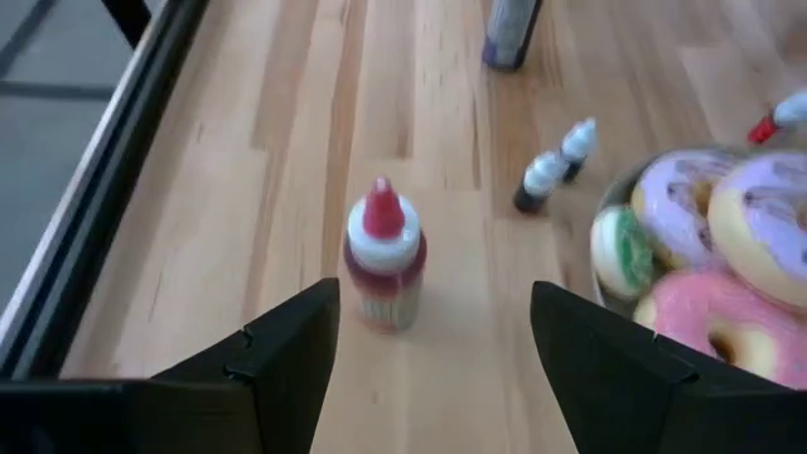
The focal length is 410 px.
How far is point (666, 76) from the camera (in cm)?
32.6
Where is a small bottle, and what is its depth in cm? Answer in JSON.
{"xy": [385, 240], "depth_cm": 14.7}
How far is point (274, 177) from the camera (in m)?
0.274
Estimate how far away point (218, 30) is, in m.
0.342
